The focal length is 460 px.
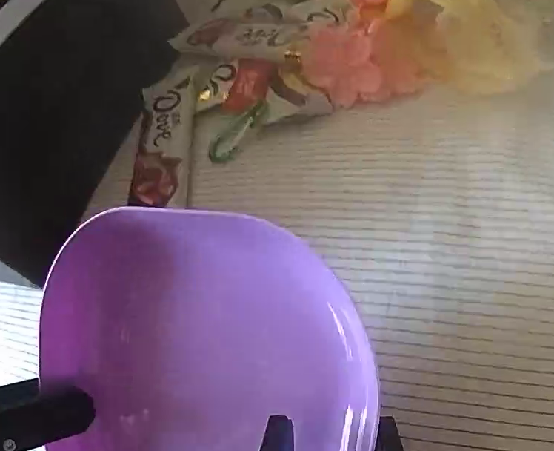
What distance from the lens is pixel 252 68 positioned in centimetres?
26.5

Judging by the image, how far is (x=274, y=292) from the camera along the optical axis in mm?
129

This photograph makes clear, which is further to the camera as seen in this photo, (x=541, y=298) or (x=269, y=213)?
(x=269, y=213)

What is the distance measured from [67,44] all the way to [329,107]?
6.46 inches

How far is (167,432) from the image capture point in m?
0.143

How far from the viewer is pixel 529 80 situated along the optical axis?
19.4 cm

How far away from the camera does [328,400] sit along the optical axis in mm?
119

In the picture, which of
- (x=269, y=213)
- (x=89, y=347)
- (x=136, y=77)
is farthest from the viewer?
(x=136, y=77)

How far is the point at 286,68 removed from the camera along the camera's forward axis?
10.01 inches

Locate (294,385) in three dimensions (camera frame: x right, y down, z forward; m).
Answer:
(0.005, 0.046, 0.126)

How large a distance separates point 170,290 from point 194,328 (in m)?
0.014

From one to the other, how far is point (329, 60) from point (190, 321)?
14.9 centimetres

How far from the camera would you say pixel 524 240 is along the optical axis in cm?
15.5

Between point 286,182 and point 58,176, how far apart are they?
0.141m

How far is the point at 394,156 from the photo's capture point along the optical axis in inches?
7.90

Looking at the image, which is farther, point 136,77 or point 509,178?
point 136,77

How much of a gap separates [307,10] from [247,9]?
59 millimetres

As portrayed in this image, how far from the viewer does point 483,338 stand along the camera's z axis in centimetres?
14.1

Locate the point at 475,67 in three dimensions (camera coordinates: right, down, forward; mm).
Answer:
(95, -83, 205)

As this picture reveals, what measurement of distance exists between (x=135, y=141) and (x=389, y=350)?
214 mm

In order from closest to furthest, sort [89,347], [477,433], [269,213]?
[477,433] → [89,347] → [269,213]

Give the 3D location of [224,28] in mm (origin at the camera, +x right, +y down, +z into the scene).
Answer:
(-38, -137, 296)

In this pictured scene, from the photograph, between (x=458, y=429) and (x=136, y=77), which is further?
(x=136, y=77)
